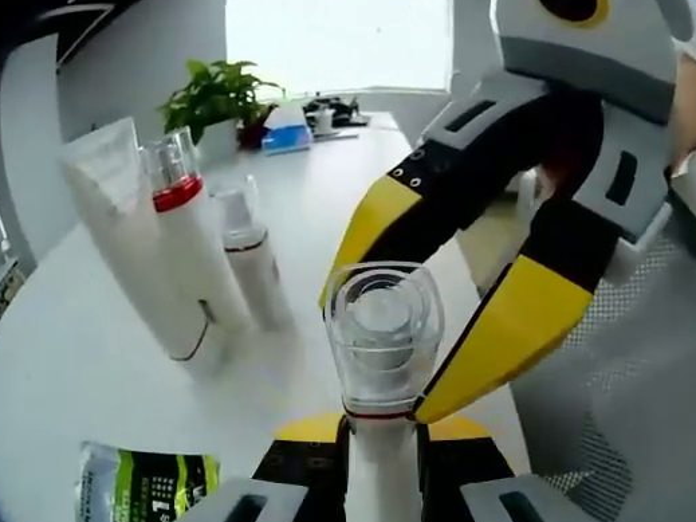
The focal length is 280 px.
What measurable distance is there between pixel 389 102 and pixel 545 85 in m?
2.154

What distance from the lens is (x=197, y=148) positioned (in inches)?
28.93

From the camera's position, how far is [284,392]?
0.175 meters

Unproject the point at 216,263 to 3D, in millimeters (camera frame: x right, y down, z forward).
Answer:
(-96, 0, 192)

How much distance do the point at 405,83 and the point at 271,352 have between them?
2218mm

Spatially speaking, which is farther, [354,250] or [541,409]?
[541,409]

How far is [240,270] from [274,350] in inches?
2.68

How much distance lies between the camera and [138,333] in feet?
0.751

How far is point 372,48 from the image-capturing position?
1.677 metres

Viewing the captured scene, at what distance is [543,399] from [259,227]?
0.228m

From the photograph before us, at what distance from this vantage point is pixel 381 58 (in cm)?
172.0

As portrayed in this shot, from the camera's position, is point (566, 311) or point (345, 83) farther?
point (345, 83)

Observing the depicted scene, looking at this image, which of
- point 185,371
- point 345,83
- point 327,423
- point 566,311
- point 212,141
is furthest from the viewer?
point 345,83

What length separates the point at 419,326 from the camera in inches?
2.65

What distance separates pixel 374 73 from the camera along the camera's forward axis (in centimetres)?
179.5

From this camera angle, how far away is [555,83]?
0.238ft

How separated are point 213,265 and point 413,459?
0.602 ft

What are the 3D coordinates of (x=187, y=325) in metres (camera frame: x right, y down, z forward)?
(-0.107, 0.039, 0.161)

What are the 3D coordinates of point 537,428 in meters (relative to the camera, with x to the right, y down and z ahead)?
(0.123, 0.108, 0.131)

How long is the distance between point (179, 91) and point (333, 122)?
25.63 inches

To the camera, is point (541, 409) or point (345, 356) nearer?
point (345, 356)

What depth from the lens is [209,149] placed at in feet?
2.510

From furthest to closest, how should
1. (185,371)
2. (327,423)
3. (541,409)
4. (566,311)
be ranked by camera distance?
(185,371), (541,409), (327,423), (566,311)
